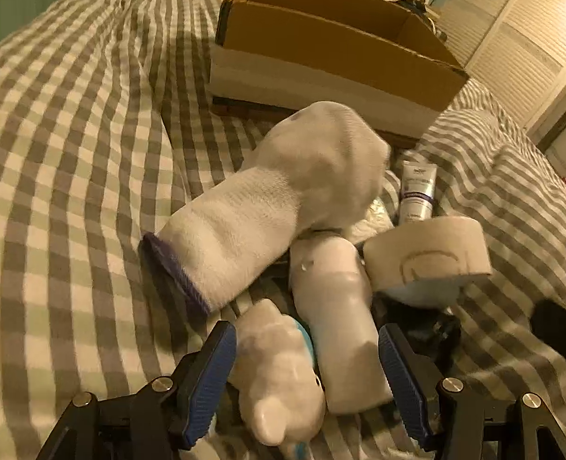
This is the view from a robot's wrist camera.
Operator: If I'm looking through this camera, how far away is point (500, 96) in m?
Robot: Depth: 1.784 metres.
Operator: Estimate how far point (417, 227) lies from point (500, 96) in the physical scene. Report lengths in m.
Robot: Straight line: 2.710 metres.
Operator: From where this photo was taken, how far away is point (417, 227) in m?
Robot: Roughly 0.136 metres from the viewpoint.
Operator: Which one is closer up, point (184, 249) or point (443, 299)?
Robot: Point (184, 249) is closer.
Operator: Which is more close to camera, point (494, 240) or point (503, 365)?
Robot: Point (503, 365), I think.
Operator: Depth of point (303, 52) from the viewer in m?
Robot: 0.191 metres or so.
